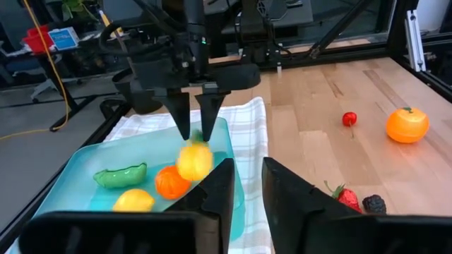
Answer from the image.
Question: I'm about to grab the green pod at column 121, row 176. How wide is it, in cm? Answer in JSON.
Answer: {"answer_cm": 3.0}

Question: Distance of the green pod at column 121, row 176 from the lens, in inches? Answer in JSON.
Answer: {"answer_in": 14.3}

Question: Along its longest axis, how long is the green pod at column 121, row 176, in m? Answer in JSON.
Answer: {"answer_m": 0.084}

